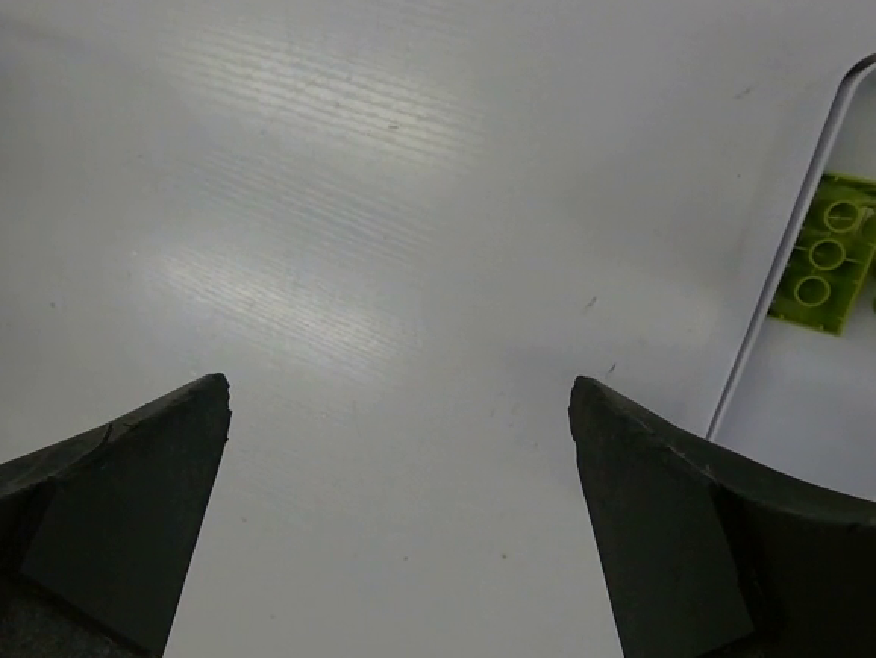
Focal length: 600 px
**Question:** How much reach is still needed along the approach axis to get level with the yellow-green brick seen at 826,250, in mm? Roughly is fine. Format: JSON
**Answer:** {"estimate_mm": 100}

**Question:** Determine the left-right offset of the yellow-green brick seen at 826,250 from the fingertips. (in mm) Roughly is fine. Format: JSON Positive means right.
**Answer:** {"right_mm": 177}

